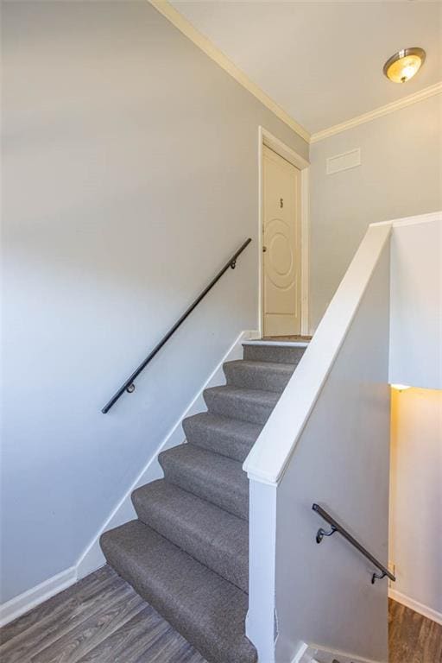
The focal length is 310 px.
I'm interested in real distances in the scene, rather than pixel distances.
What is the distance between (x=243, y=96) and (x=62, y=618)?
3.85m

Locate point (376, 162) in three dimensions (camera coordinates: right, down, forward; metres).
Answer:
(1.64, -1.78, 3.31)

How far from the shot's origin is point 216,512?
1.71 m

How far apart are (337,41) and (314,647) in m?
3.74

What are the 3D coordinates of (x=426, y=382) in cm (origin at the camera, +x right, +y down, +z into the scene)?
(123, 31, 188)

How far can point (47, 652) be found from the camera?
1322 mm

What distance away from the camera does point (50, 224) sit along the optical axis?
1598mm

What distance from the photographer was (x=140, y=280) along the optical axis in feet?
6.63

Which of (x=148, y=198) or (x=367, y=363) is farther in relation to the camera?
(x=148, y=198)

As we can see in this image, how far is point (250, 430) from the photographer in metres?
2.01

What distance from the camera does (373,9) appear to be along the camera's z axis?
2.20 m

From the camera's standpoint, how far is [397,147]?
10.4 ft

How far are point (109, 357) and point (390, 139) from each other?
3473mm

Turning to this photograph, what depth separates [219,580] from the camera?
4.79 ft

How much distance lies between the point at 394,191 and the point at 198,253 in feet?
7.41

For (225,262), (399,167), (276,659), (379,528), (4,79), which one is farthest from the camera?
(399,167)

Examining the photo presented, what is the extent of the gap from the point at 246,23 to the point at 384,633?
4.34m

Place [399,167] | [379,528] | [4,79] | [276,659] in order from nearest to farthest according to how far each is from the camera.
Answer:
[276,659]
[4,79]
[379,528]
[399,167]

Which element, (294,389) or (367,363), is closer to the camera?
(294,389)

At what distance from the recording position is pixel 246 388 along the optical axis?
2455 millimetres

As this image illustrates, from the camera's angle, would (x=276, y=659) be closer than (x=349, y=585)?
Yes

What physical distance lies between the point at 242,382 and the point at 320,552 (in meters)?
1.33

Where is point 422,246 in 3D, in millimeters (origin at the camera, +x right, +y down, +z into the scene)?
(1200, -506, 1868)
